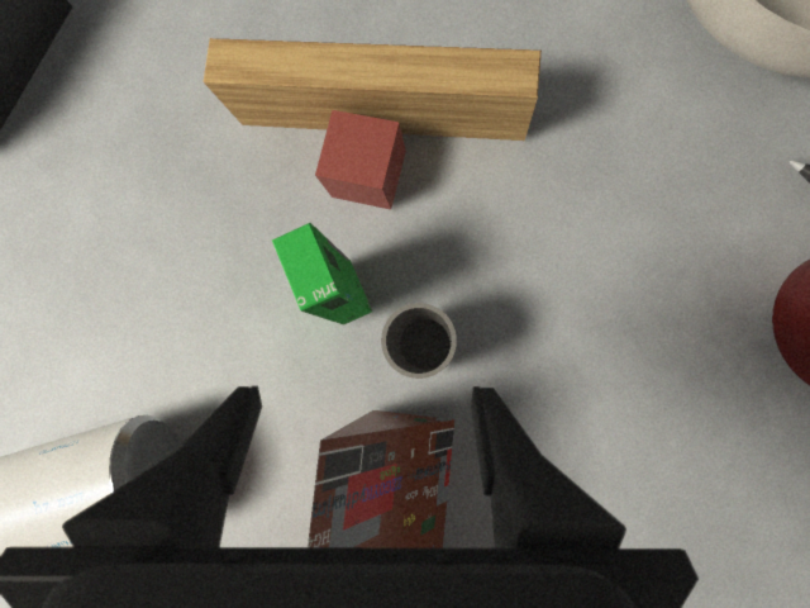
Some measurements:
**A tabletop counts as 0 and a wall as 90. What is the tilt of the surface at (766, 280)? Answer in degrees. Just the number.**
0

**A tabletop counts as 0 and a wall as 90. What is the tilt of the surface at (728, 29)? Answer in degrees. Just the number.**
77

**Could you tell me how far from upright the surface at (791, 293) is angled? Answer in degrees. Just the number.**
1

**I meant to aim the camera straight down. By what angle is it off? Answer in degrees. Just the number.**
9

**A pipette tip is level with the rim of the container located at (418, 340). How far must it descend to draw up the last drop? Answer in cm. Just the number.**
4.9

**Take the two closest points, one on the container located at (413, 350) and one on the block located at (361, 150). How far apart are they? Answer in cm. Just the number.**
6.6

